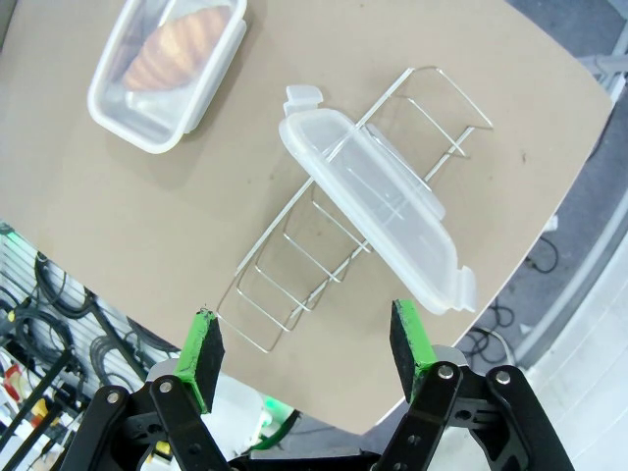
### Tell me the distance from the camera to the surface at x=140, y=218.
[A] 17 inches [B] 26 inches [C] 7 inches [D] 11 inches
A

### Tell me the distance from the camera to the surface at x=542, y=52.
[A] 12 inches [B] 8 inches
A

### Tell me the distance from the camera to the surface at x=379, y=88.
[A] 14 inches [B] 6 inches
A

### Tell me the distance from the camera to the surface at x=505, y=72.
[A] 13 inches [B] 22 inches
A

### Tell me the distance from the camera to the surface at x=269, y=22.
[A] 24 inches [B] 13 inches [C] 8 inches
B

